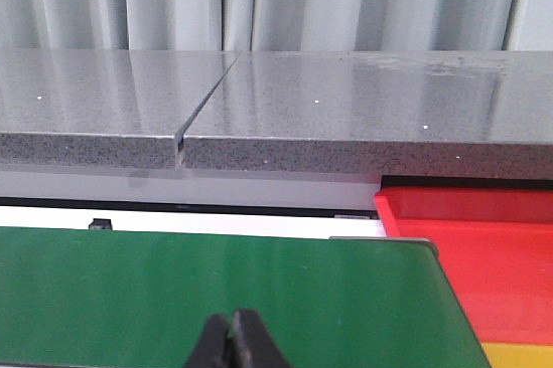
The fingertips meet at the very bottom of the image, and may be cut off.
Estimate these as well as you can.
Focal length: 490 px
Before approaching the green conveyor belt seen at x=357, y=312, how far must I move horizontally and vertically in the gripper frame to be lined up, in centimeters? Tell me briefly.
Shift 7.4 cm right and 9.0 cm down.
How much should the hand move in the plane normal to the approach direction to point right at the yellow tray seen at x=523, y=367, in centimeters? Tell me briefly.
Move the gripper 19.1 cm right and 13.9 cm down.
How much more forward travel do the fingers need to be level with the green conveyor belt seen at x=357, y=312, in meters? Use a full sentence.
The gripper's remaining advance to be level with the green conveyor belt seen at x=357, y=312 is 0.164 m.
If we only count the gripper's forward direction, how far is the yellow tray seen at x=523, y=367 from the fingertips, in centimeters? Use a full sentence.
The yellow tray seen at x=523, y=367 lies ahead of the gripper tips, along the gripper axis, by 17.8 cm.
